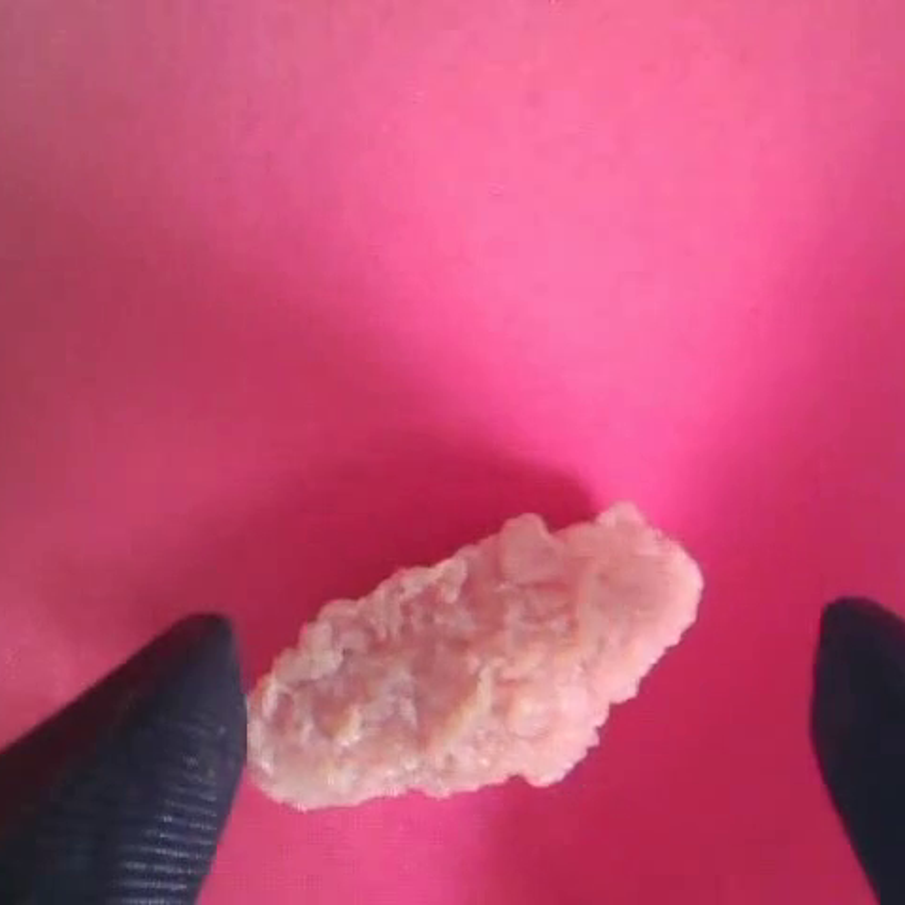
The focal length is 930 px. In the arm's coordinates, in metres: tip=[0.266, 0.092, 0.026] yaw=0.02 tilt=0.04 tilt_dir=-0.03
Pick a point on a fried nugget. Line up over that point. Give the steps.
Fried nugget: at (479, 660)
Where the gripper would land: (519, 601)
Error right in the picture ≈ -0.005 m
Error up in the picture ≈ -0.008 m
Picture right, in the arm's axes = (cos(yaw), sin(yaw)) = (cos(0.02), sin(0.02)) = (1.000, 0.020)
Picture up, in the arm's axes = (-sin(yaw), cos(yaw)) = (-0.020, 1.000)
Move = error right × picture right + error up × picture up = -0.005 × (1.000, 0.020) + (-0.008) × (-0.020, 1.000) = (-0.005, -0.008) m
Goal = tip + move = (0.266, 0.092) + (-0.005, -0.008) = (0.261, 0.084) m
Distance to move = √((-0.005)² + (-0.008)²) = 0.009 m
Lined up to begin with (within 0.02 m)? 0.009 < 0.02, so yes
